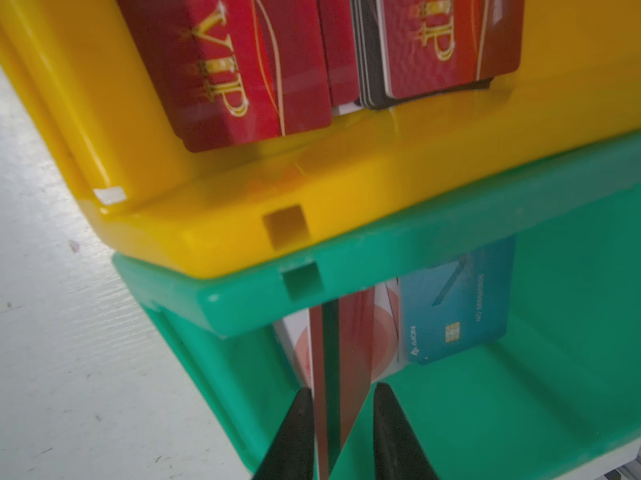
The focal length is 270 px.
<question>delta depth the spot at (557,423) vs the spot at (164,150)? Answer in millimeters. Write numbers in words.</question>
<answer>Twenty-three millimetres</answer>
<question>Work out whether the spot at (423,399) or the spot at (172,333) is the more distant one.</question>
<answer>The spot at (423,399)</answer>
<question>i need the depth for the spot at (329,186)
Answer in millimeters. Write numbers in words.</question>
<answer>Forty-six millimetres</answer>
<question>What distance separates the spot at (423,399) from the spot at (594,293)? Answer in millimeters. Write numbers in words.</question>
<answer>Eighty-eight millimetres</answer>
<question>Can you tell if the spot at (594,293) is more than 50 millimetres away from the camera? (Y/N)</question>
<answer>Y</answer>
